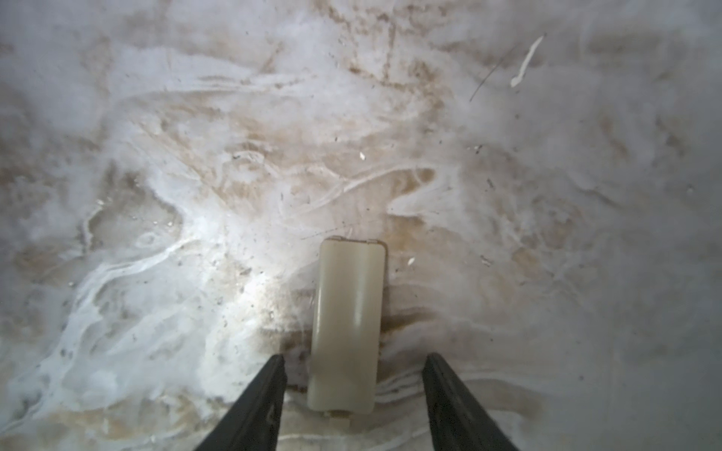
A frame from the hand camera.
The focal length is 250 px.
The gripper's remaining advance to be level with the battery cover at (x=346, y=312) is 0.008 metres.
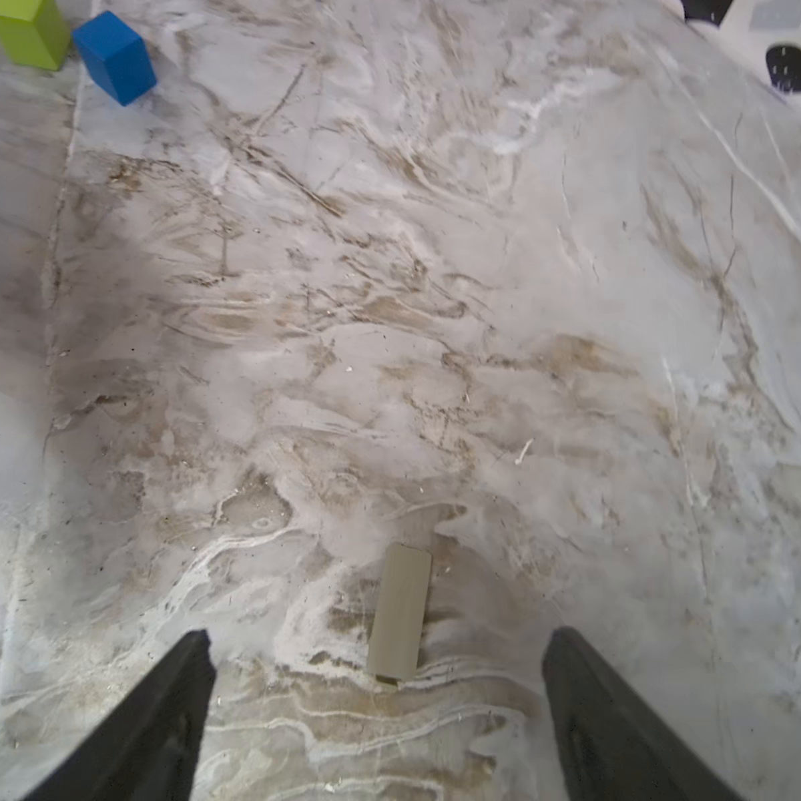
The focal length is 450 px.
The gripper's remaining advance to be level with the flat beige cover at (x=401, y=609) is 0.094 metres.
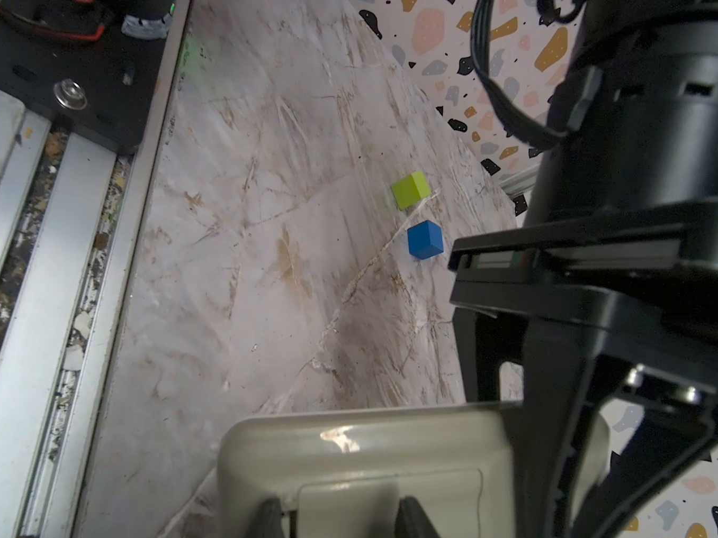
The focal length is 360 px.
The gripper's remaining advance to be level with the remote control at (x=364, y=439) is 0.015 metres.
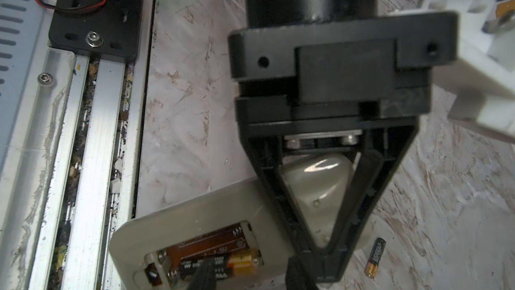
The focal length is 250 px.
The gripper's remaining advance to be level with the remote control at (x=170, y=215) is 0.034 metres.
